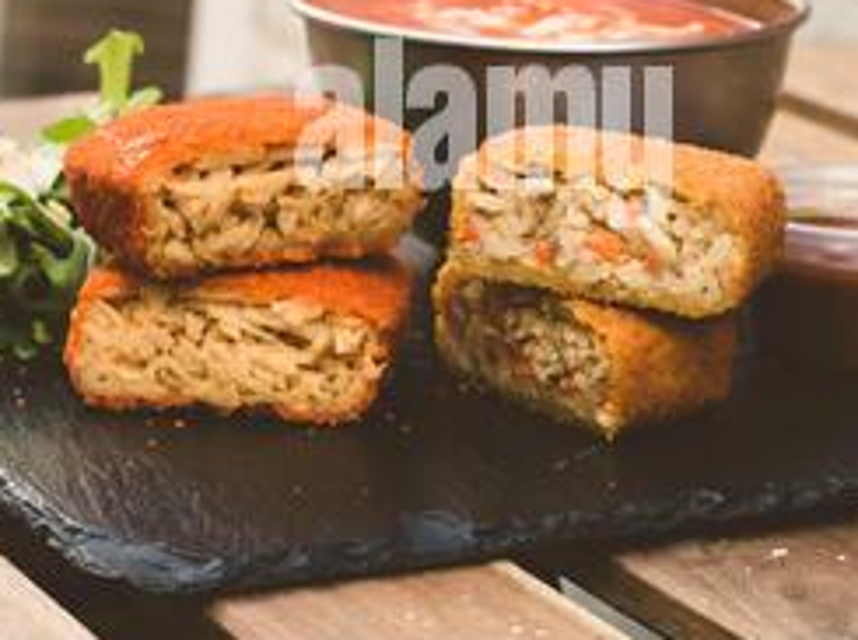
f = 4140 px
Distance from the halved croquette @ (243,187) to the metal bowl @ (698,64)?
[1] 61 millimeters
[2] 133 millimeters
[2] 133 millimeters
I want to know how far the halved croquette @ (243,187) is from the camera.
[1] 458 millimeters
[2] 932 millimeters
[2] 932 millimeters
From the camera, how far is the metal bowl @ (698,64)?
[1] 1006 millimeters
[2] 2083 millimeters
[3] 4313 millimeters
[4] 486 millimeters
[1] 1006 millimeters
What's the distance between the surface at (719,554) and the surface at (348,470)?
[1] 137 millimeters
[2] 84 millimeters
[2] 84 millimeters
